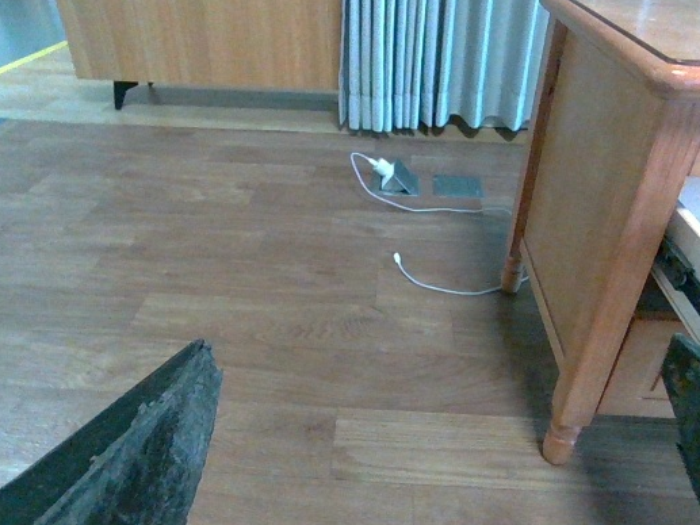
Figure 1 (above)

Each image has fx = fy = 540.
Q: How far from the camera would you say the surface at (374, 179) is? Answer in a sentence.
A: The distance between the lens and the surface at (374, 179) is 1395 mm.
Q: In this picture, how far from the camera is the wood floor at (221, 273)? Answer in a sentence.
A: Looking through the camera, the wood floor at (221, 273) is about 1052 mm away.
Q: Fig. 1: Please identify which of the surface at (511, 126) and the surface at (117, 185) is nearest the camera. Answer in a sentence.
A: From the camera's viewpoint, the closer of the surface at (511, 126) and the surface at (117, 185) is the surface at (117, 185).
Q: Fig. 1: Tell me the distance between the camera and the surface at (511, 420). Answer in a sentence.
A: The camera sees the surface at (511, 420) at a depth of 758 mm.
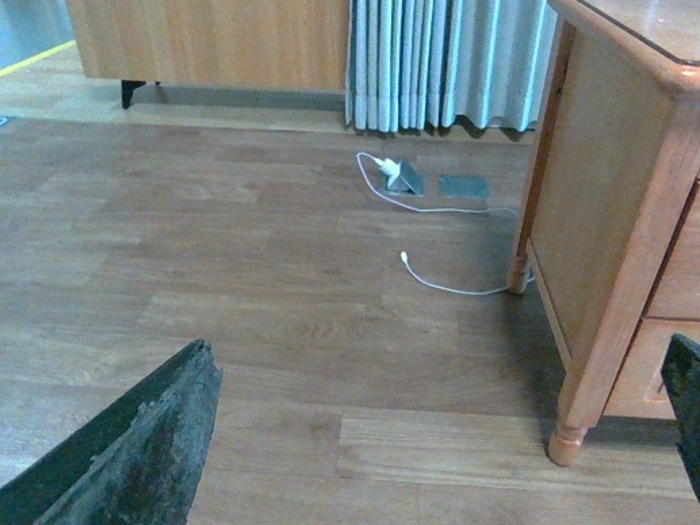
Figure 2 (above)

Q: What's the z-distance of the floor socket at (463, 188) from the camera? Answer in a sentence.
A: The camera is separated from the floor socket at (463, 188) by 1357 mm.
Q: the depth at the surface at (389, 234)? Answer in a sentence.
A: The surface at (389, 234) has a depth from the camera of 1173 mm.
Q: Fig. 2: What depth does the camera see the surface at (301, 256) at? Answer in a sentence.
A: The estimated depth of the surface at (301, 256) from the camera is 1101 mm.
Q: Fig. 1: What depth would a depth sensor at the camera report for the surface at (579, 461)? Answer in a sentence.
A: Looking through the camera, the surface at (579, 461) is about 698 mm away.
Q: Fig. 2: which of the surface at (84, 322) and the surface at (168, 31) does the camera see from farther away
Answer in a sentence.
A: Of the two, the surface at (84, 322) and the surface at (168, 31), the farther is the surface at (168, 31).
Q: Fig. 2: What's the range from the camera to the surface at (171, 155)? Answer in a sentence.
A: The surface at (171, 155) sits 1488 mm from the camera.
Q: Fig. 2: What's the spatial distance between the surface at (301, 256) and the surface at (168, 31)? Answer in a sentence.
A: The distance from the surface at (301, 256) to the surface at (168, 31) is 974 mm.
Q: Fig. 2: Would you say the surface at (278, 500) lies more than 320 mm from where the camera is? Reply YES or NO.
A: YES
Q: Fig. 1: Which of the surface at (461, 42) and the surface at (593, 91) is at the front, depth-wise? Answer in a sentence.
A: Between the surface at (461, 42) and the surface at (593, 91), the one closer to the camera is the surface at (593, 91).
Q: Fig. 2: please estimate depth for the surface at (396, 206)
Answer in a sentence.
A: The estimated depth of the surface at (396, 206) from the camera is 1278 mm.
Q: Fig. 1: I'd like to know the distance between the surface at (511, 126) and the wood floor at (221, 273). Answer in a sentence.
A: Measured point to point, the surface at (511, 126) and the wood floor at (221, 273) are 1071 mm apart.
